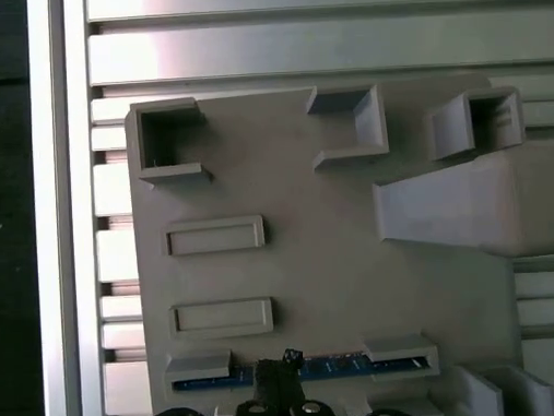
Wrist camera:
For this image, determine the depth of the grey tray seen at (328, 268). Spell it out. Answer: Ten inches
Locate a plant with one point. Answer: No plant in this image
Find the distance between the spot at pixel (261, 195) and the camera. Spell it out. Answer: Ten inches
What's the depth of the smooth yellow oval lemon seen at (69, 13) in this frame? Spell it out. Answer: Not found
